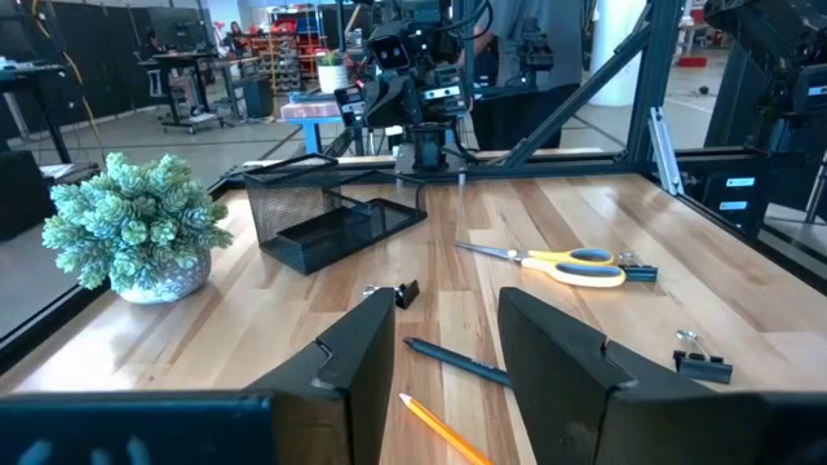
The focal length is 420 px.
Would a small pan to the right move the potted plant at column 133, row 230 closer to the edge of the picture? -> Yes.
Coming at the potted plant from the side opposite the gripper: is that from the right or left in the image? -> Left.
